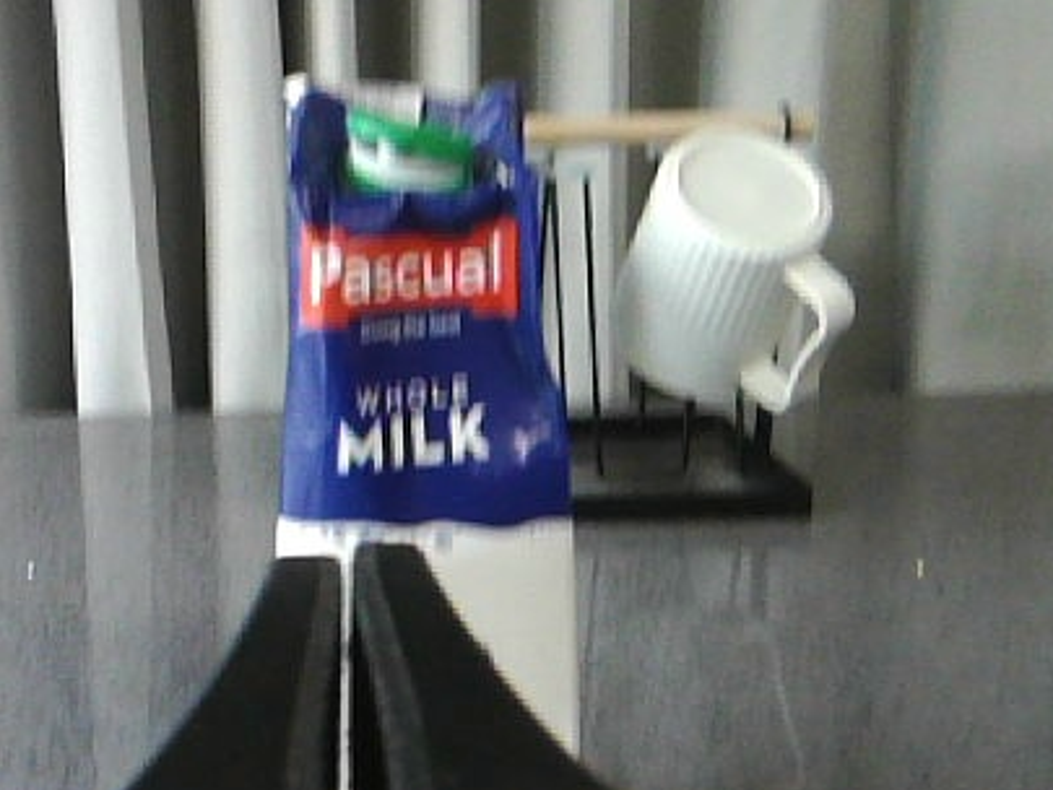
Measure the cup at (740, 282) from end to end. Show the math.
Physical span ≈ 12.0 cm
Edge pixels: (698, 398), (790, 149)
Span in the image = √((790 − 698)² + (398 − 149)²) = 265 px
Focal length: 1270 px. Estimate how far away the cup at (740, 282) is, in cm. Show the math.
Distance from the camera = focal length × physical span / span in the image = 1270 × 12.0 / 265 = 57.5 cm
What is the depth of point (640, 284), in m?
0.58
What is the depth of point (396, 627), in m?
0.10
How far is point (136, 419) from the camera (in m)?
0.76
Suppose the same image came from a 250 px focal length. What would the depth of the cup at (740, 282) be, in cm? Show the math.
Distance from the camera = focal length × physical span / span in the image = 250 × 12.0 / 265 = 11.3 cm
